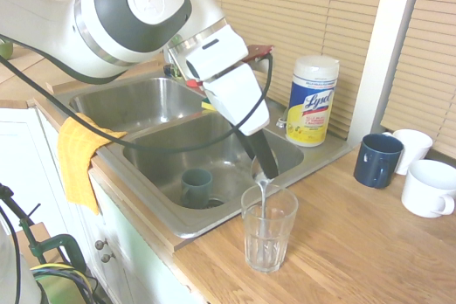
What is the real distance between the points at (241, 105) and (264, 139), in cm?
8.3
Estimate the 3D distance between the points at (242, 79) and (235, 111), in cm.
3.5
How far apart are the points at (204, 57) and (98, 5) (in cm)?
11.9
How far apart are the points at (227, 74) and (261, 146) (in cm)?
11.6
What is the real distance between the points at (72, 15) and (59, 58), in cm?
7.8
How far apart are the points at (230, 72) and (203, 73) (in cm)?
3.1
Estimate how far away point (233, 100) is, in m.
0.39
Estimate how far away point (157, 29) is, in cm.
34.8
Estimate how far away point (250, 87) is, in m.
0.39
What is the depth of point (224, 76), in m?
0.39
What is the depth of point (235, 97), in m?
0.39
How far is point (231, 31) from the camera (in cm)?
40.8
